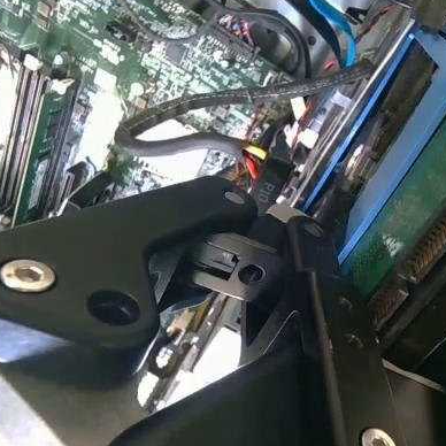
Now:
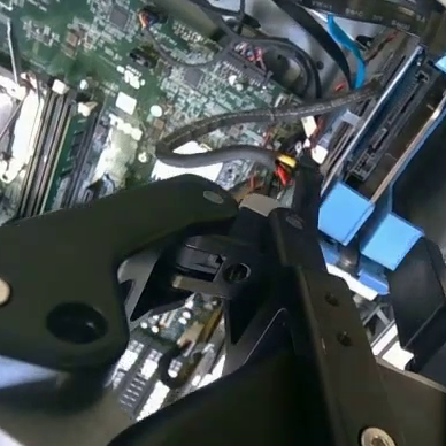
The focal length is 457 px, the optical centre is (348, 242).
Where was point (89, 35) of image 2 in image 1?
[61, 4]
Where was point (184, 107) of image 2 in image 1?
[167, 85]
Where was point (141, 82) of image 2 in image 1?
[120, 57]
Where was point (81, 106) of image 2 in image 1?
[55, 83]
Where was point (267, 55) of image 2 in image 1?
[254, 29]
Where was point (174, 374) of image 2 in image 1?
[163, 362]
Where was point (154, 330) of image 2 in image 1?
hidden
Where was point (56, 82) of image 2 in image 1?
[28, 56]
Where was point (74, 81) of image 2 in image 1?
[48, 55]
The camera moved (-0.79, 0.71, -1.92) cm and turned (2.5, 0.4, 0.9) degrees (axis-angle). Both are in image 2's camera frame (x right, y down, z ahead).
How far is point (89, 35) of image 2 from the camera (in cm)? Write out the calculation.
Same point in image 1: (61, 4)
Lens distortion: too large to triangulate
Depth by eye ≈ 31.6 cm
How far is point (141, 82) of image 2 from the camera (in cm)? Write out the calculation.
Same point in image 1: (120, 57)
Lens distortion: small
Without the rotation = (120, 57) rotated by (-2.5, -0.4, -0.9) degrees = (117, 83)
Disparity in x = 117 − 141 = -24 px
Pixels from centre = 117 − 348 = -231 px
Depth = (focal length × move right − pixels from centre × move ahead) / disparity = (457 × (-0.79) − (-231) × (-1.92)) / (-24) = (-361.03 − 443.52) / (-24) = -804.55 / (-24) = 33.5 cm
